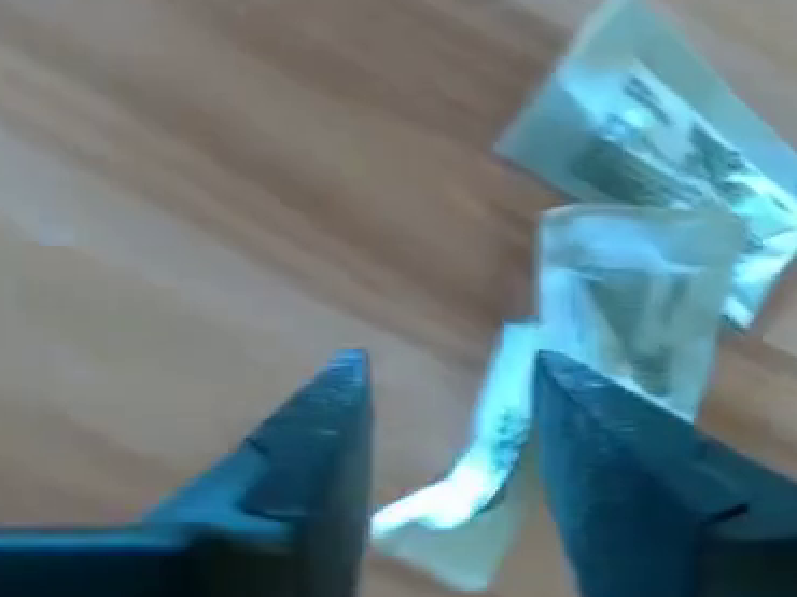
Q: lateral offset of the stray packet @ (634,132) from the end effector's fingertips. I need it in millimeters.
right 33 millimetres
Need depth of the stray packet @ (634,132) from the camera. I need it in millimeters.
126 millimetres
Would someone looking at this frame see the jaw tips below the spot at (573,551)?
no
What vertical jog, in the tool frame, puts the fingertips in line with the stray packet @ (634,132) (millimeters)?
up 33 millimetres
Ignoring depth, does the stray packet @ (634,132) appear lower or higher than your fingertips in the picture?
higher
